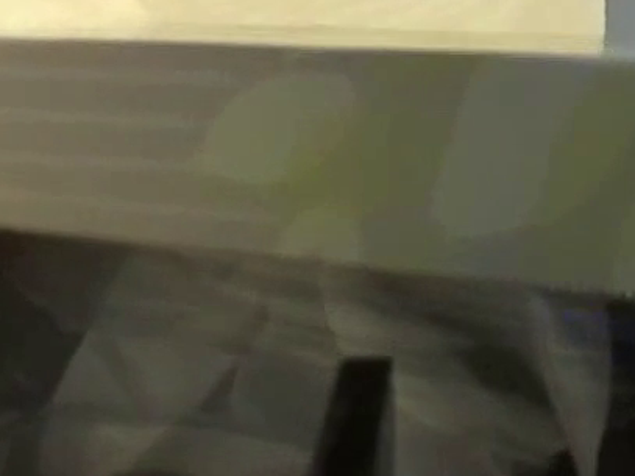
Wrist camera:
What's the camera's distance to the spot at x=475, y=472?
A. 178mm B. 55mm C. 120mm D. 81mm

A

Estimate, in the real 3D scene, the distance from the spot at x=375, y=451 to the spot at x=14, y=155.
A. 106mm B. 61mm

A

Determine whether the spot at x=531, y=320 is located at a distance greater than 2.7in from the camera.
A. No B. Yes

B

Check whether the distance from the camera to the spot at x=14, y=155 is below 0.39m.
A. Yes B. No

A

